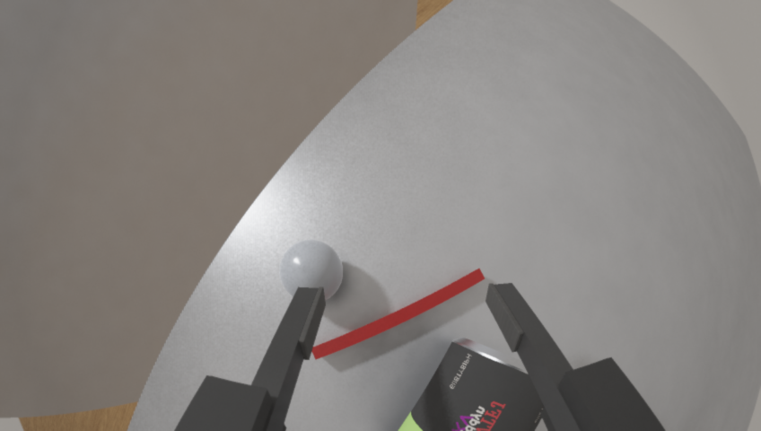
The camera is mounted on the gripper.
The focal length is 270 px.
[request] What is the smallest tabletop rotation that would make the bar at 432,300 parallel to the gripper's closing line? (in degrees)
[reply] 25
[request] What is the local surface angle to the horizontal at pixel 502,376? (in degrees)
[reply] 25
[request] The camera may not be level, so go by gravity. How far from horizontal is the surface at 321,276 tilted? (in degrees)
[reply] 37
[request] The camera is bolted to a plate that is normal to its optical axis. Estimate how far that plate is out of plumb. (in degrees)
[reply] 70
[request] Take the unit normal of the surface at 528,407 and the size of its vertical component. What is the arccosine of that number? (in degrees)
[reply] 10
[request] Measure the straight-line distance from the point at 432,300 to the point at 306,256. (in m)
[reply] 0.087
